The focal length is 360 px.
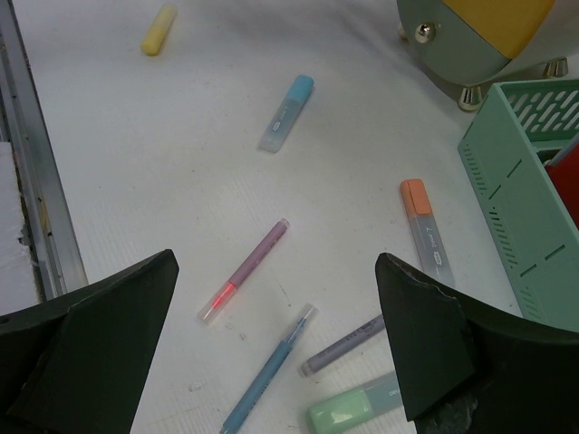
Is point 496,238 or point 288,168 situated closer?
point 496,238

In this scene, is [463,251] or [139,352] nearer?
[139,352]

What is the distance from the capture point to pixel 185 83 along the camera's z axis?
46.7 cm

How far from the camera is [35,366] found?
0.068 meters

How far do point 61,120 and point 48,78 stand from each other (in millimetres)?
93

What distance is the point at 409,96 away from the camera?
0.444m

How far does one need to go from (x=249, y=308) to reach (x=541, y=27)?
348 mm

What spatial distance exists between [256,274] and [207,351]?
7.9 cm

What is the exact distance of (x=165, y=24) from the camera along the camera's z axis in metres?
0.519

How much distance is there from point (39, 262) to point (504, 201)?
44.7 centimetres

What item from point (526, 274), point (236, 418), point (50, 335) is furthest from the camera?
point (526, 274)

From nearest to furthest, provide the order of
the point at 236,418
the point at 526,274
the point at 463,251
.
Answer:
the point at 236,418
the point at 526,274
the point at 463,251

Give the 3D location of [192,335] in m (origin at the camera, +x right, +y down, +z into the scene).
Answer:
(-0.083, 0.101, 0.301)

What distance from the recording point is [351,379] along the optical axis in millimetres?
280

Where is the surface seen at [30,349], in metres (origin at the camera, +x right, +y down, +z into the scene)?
(-0.050, 0.025, 0.067)

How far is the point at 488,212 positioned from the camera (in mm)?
345

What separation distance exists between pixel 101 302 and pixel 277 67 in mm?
449

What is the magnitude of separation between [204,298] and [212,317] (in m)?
0.020

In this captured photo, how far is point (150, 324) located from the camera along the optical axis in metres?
0.125

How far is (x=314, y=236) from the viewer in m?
0.347

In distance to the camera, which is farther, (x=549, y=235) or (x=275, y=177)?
(x=275, y=177)

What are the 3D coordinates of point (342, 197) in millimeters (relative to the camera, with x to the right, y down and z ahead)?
(55, -20, 369)

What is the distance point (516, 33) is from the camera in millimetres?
313
